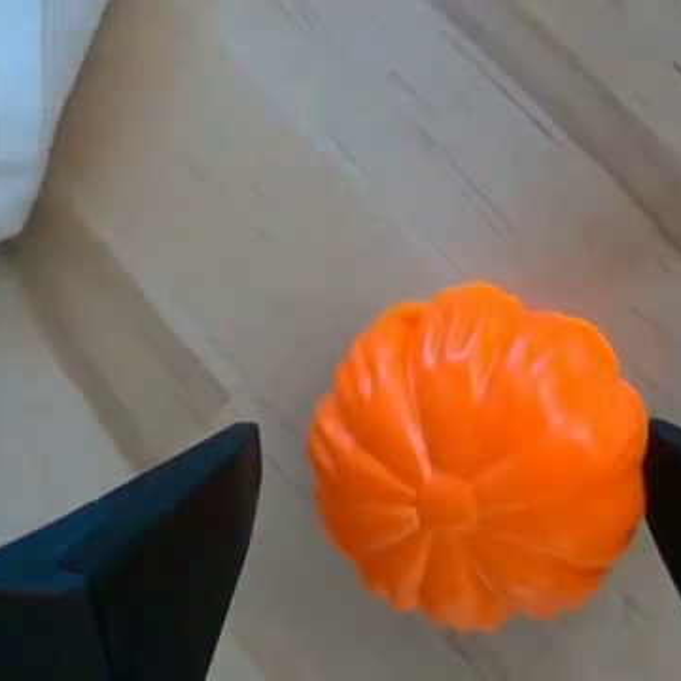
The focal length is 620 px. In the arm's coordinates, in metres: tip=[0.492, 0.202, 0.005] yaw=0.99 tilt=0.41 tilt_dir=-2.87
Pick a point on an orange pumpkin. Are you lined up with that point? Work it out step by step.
Orange pumpkin: at (475, 475)
Going straight down, the gripper lands at: (450, 446)
Error right in the picture ≈ 0.008 m
Error up in the picture ≈ 0.002 m
Picture right, in the arm's axes = (cos(yaw), sin(yaw)) = (cos(0.99), sin(0.99)) = (0.549, 0.836)
Picture up, in the arm's axes = (-sin(yaw), cos(yaw)) = (-0.836, 0.549)
Move = error right · picture right + error up · picture up = 0.008 · (0.549, 0.836) + 0.002 · (-0.836, 0.549) = (0.003, 0.008) m
Goal = tip + move = (0.492, 0.202) + (0.003, 0.008) = (0.495, 0.210) m
Distance to move = √(0.003² + 0.008²) = 0.009 m
Lined up (within 0.02 m)? 0.009 < 0.02, so yes
